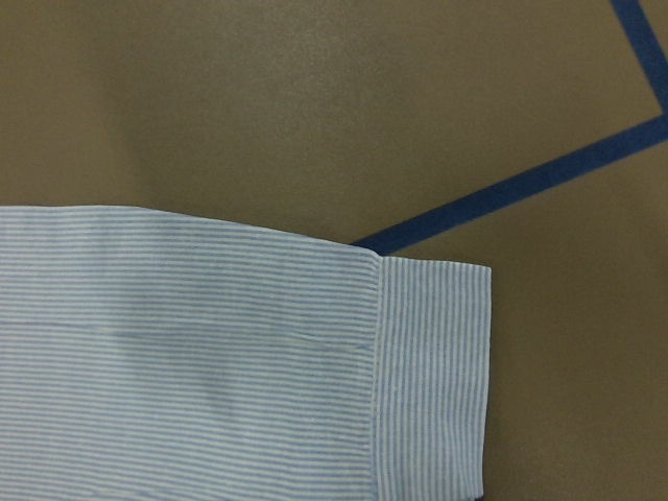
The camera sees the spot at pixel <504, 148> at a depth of 0.193m.
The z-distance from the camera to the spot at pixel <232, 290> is 0.194m.
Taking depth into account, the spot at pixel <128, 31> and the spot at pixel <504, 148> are 0.168m apart.
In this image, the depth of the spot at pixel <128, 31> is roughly 0.211m.
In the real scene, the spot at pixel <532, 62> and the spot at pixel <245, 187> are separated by 0.127m, point to point.
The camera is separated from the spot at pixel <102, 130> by 0.210m.
